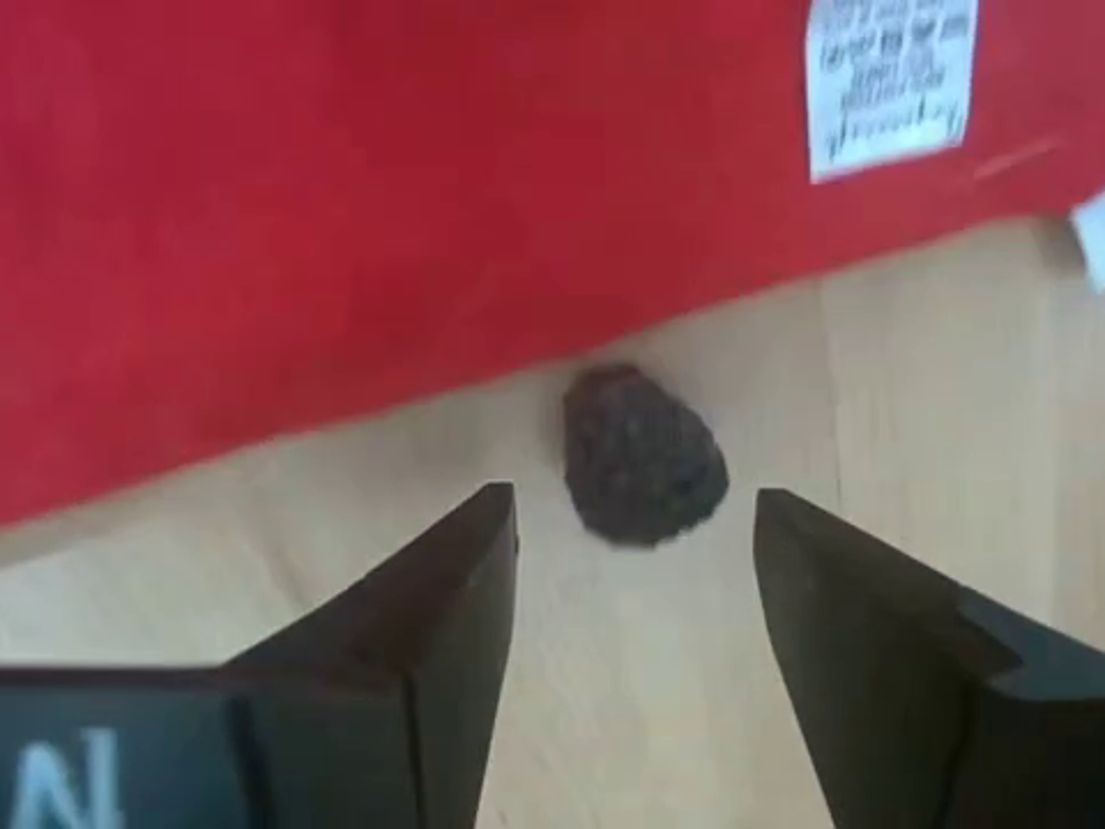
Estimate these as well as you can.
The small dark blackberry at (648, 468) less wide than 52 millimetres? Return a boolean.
true
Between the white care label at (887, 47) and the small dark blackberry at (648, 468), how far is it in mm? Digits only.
68
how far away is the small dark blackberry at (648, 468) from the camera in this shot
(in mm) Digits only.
111
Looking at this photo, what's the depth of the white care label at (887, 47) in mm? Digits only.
104
